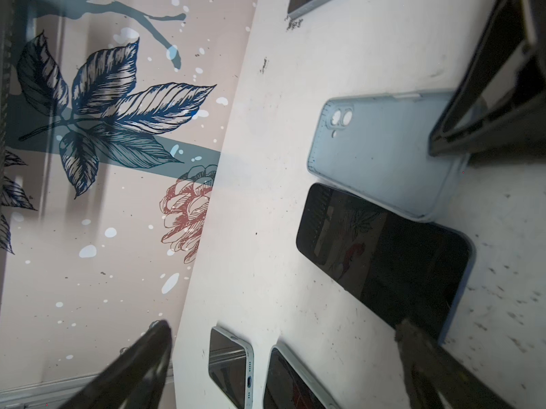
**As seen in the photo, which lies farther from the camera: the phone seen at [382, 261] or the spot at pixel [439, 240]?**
The phone seen at [382, 261]

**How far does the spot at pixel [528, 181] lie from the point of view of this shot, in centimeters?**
11.0 cm

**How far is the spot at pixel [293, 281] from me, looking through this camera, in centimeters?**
26.2 cm

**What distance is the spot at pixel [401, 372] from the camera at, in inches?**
5.9 in

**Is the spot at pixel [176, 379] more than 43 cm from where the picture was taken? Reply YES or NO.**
YES

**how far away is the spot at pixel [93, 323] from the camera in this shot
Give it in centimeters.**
60.9 cm

